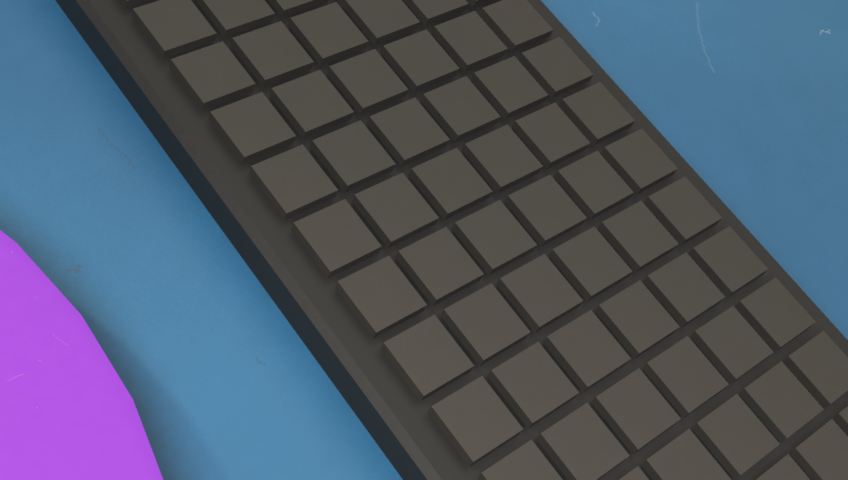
measured depth of pixel <676, 233> (centimeters): 33.0
pixel <340, 109> depth value (centimeters): 31.8
pixel <437, 342> distance to camera (centimeters): 28.7
